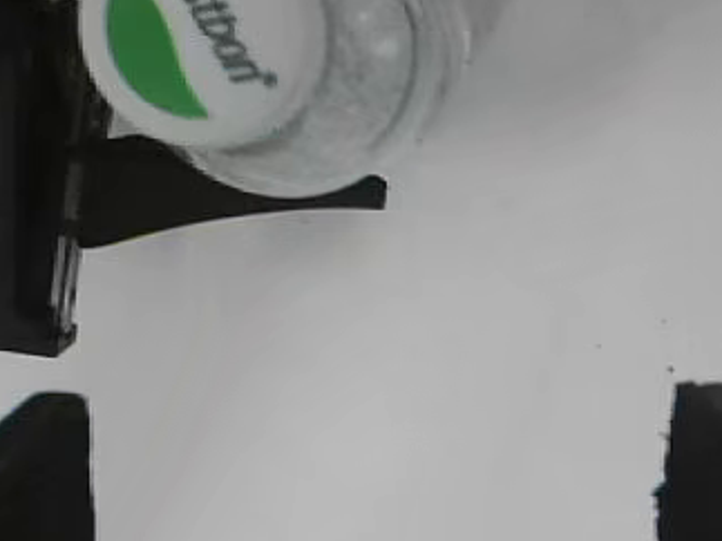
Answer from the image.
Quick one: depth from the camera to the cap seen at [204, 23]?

0.14 m.

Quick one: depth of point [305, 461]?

0.34 m.

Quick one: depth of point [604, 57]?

0.30 m.

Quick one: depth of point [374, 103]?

0.19 m.

